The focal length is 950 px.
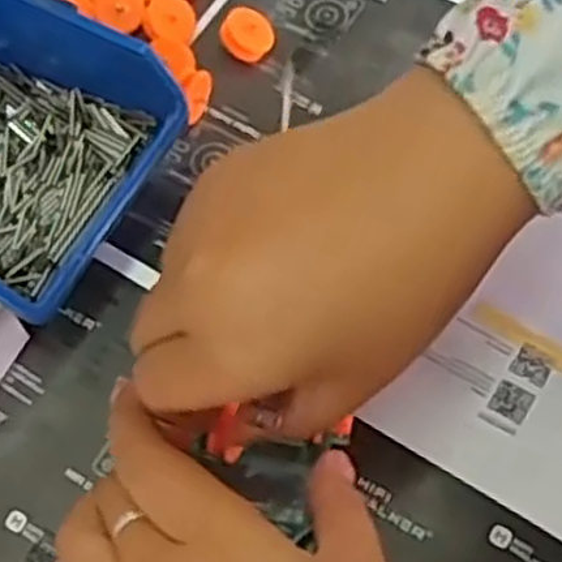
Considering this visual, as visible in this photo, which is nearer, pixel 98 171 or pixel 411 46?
pixel 98 171

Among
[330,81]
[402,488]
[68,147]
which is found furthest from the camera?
[330,81]

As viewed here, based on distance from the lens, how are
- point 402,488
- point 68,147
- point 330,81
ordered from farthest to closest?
point 330,81
point 68,147
point 402,488

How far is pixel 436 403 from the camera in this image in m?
0.358

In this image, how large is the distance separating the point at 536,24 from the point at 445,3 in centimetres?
18.6

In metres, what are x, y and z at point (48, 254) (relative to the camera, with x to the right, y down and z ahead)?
(-0.091, -0.010, 0.368)

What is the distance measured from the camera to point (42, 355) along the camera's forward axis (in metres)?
0.362

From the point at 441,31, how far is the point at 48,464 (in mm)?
202

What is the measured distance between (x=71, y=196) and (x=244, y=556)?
174 millimetres

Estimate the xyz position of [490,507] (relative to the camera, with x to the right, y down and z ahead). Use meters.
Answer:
(0.074, 0.080, 0.342)

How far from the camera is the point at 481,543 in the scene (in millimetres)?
337

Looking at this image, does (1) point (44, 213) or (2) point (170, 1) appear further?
(2) point (170, 1)

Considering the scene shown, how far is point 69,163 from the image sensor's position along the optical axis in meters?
0.379

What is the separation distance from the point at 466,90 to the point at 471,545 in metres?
0.164

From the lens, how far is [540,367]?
364 millimetres

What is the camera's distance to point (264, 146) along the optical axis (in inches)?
10.82

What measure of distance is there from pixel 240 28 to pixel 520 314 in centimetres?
16.9

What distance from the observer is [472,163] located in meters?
0.253

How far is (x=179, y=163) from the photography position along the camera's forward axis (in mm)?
401

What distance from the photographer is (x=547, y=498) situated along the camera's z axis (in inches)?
13.52

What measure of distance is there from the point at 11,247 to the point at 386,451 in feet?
0.545

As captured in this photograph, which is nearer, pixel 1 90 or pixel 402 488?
pixel 402 488

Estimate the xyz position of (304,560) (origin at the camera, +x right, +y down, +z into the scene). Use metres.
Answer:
(0.007, 0.081, 0.275)
